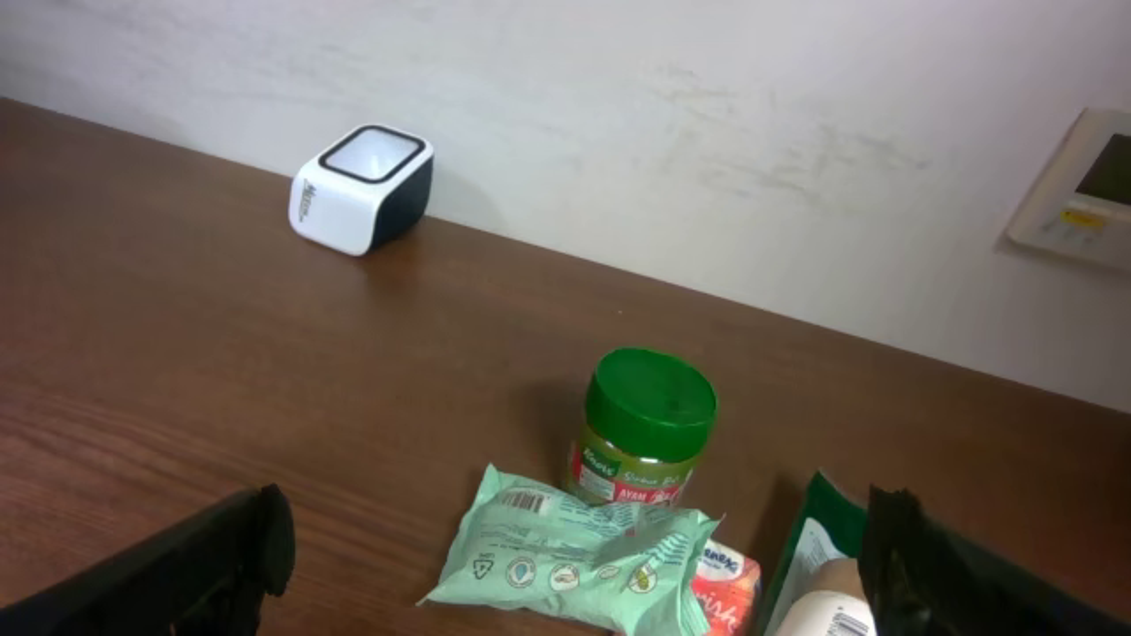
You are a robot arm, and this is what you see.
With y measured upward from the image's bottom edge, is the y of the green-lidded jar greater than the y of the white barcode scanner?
No.
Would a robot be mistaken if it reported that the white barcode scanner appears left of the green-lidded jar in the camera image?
No.
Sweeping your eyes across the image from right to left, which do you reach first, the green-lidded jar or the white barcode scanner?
The green-lidded jar.
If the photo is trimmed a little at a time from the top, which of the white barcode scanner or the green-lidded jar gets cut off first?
The white barcode scanner.
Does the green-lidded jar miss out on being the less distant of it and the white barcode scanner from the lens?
No.
